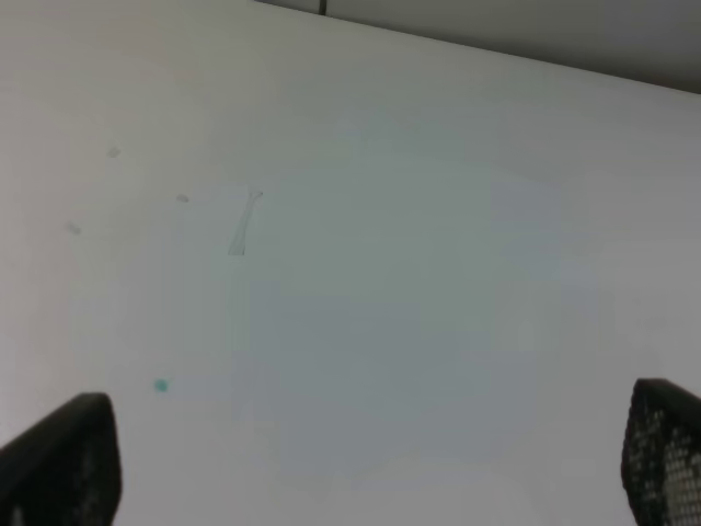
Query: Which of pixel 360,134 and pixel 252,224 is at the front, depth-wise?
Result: pixel 252,224
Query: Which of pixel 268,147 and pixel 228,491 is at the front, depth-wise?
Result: pixel 228,491
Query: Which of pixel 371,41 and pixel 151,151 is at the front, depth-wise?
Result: pixel 151,151
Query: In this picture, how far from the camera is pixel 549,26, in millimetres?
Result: 645
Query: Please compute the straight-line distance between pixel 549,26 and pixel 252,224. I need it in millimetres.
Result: 368
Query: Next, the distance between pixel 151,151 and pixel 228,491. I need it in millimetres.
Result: 265
